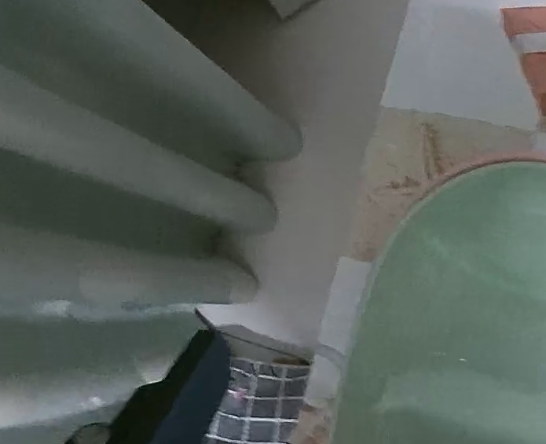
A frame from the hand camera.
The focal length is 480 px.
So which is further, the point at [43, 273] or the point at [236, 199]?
The point at [236, 199] is the farther one.

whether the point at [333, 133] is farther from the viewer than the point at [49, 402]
Yes.

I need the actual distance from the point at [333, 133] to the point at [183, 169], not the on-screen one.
13.1 inches or so.

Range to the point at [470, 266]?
6.3 inches or so.

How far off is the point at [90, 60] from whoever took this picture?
It's 20.0 inches away.

